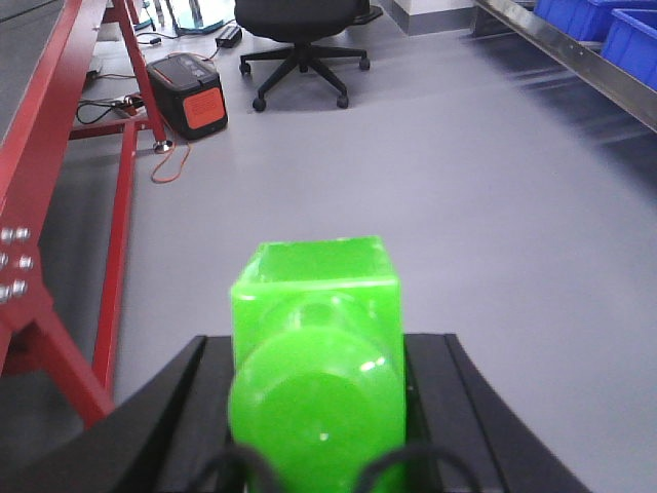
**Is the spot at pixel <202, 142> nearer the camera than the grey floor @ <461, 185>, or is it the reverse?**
The grey floor @ <461, 185> is closest.

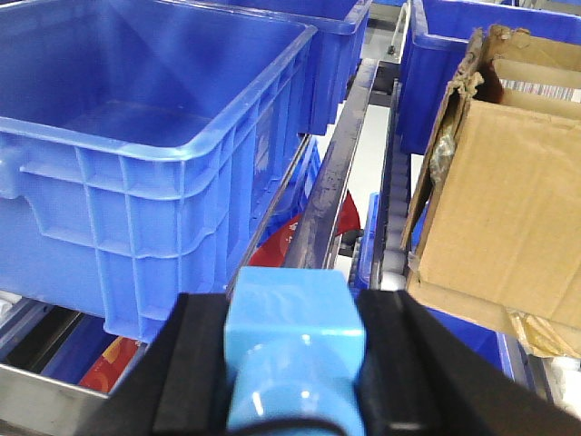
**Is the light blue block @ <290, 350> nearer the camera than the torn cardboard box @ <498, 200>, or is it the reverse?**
The light blue block is closest.

